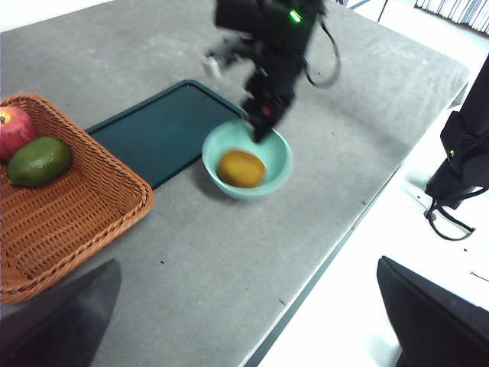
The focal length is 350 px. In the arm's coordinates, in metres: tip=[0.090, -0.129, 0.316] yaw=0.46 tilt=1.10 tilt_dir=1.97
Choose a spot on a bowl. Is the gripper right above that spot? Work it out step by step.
Bowl: at (279, 157)
Going straight down, the gripper lands: below the image
Error right in the image ≈ 0.070 m
Error up in the image ≈ 0.324 m
Image right, in the arm's axes = (cos(yaw), sin(yaw)) = (cos(0.46), sin(0.46)) = (0.896, 0.444)
Image up, in the arm's axes = (-sin(yaw), cos(yaw)) = (-0.444, 0.896)
Move = error right × image right + error up × image up = 0.070 × (0.896, 0.444) + 0.324 × (-0.444, 0.896) = (-0.081, 0.321) m
Goal = tip + move = (0.090, -0.129) + (-0.081, 0.321) = (0.009, 0.192) m
Distance to move = √((-0.081)² + 0.321²) = 0.331 m
Lined up (within 0.02 m)? 0.331 ≥ 0.02, so no
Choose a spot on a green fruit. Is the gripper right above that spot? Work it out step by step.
Green fruit: at (38, 160)
Going straight down, the gripper lands: below the image
Error right in the image ≈ -0.250 m
Error up in the image ≈ 0.266 m
Image right, in the arm's axes = (cos(yaw), sin(yaw)) = (cos(0.46), sin(0.46)) = (0.896, 0.444)
Image up, in the arm's axes = (-sin(yaw), cos(yaw)) = (-0.444, 0.896)
Move = error right × image right + error up × image up = -0.250 × (0.896, 0.444) + 0.266 × (-0.444, 0.896) = (-0.342, 0.127) m
Goal = tip + move = (0.090, -0.129) + (-0.342, 0.127) = (-0.252, -0.002) m
Distance to move = √((-0.342)² + 0.127²) = 0.365 m
Lined up (within 0.02 m)? 0.365 ≥ 0.02, so no
